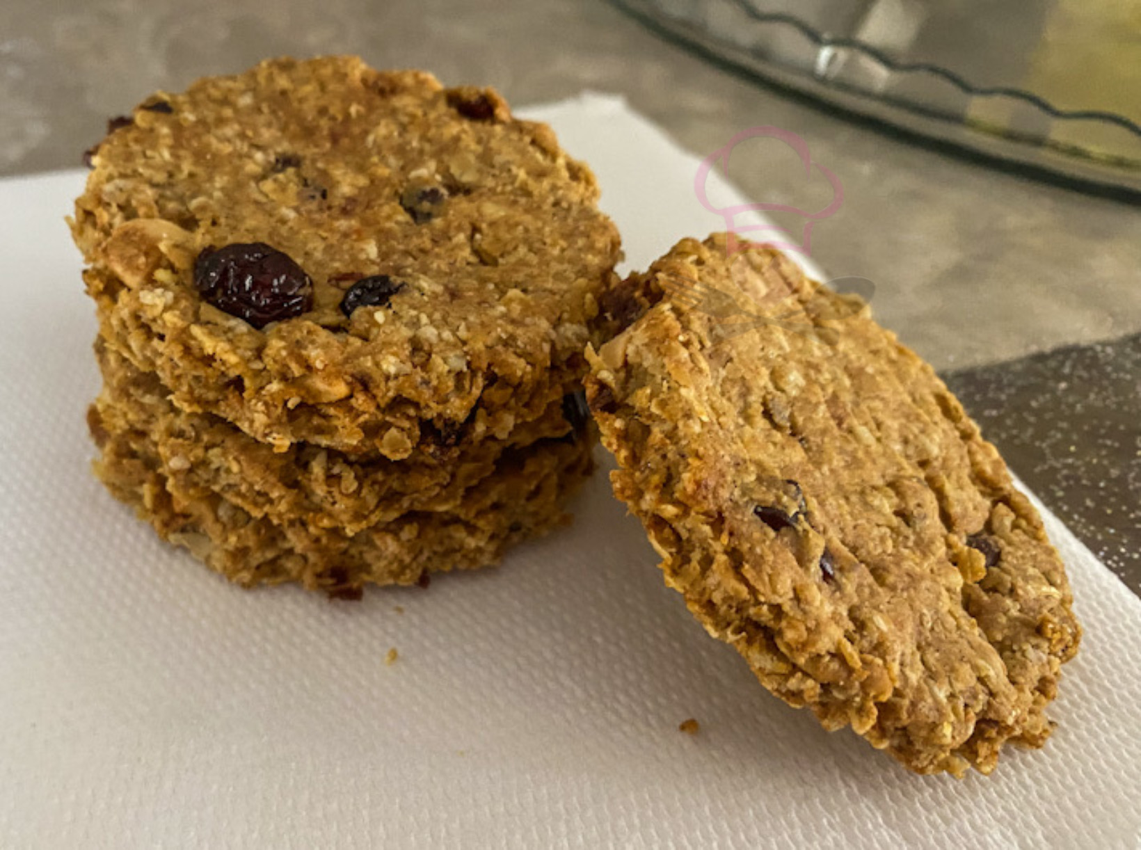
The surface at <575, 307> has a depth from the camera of 16.7 cm.
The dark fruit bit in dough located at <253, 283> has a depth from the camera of 15.9 cm.
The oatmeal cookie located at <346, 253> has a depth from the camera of 17.0 cm.
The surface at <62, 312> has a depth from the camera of 21.3 cm.
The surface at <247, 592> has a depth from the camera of 17.8 cm.
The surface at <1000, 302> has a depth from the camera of 22.4 cm.
